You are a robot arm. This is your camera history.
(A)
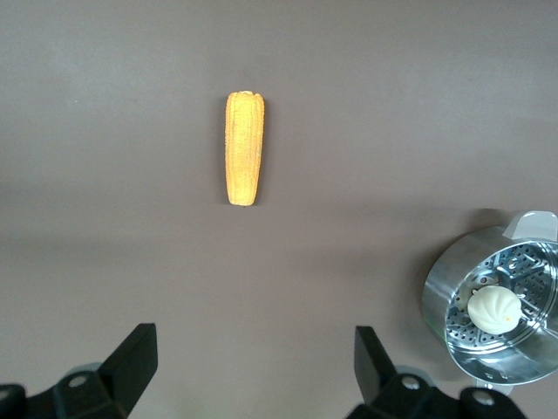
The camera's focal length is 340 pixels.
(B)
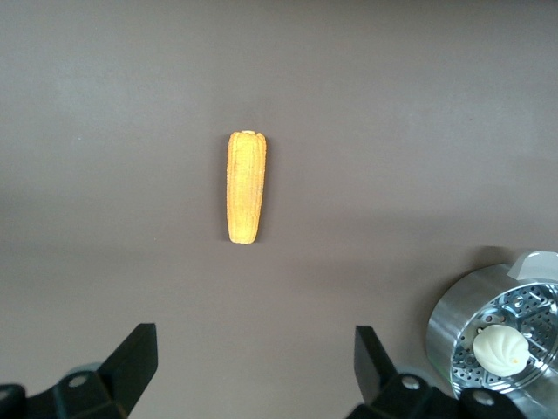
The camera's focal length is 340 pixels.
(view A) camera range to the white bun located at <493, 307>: 53.4 cm
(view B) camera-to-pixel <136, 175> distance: 48.0 cm
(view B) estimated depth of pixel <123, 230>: 49.3 cm
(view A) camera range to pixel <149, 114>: 47.3 cm
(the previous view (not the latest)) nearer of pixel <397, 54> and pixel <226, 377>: Pixel <397, 54>
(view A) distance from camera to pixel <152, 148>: 48.5 cm
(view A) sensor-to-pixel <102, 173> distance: 48.8 cm
